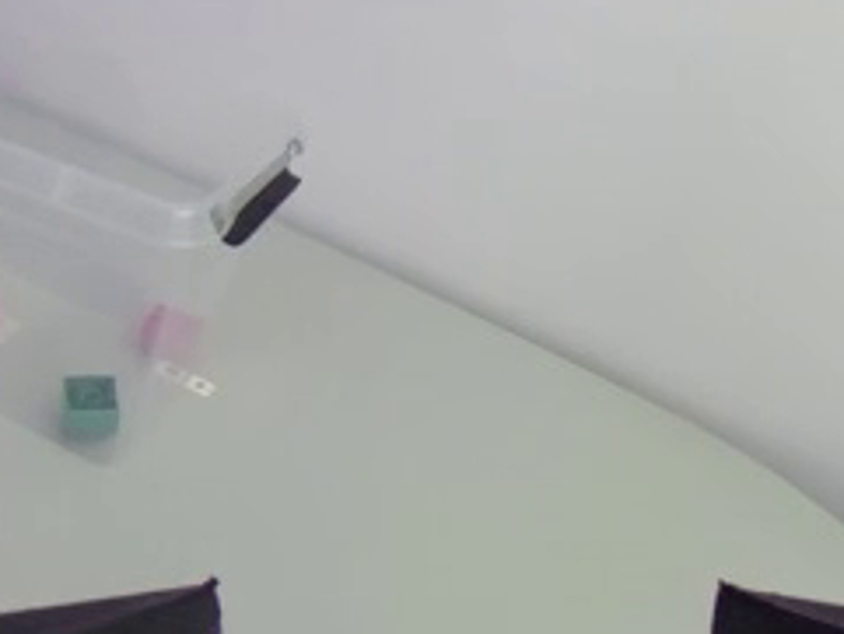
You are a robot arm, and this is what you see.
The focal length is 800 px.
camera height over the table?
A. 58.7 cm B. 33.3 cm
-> B.
